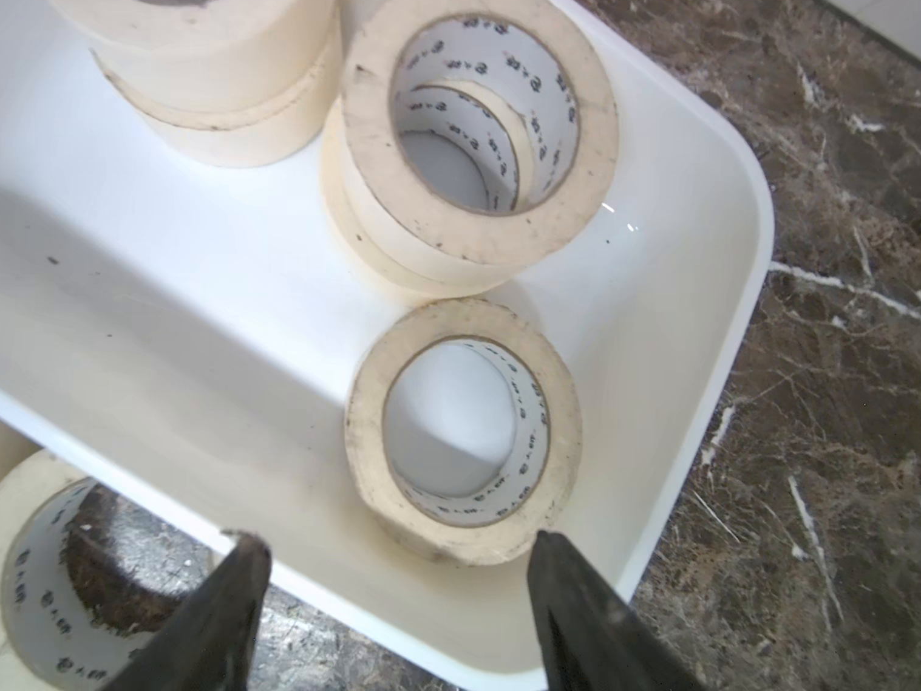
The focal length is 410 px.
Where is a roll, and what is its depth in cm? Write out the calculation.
Location: (482, 527)
Edge pixels: (372, 346), (555, 519)
Apparent span = √((555 - 372)² + (519 - 346)²) = 252 px
Real span ≈ 11.4 cm
Distance from the camera = focal length · real span / apparent span = 410 · 11.4 / 252 = 18.5 cm
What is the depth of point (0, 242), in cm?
19.9
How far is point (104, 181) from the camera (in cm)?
21.3
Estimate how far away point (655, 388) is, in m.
0.193
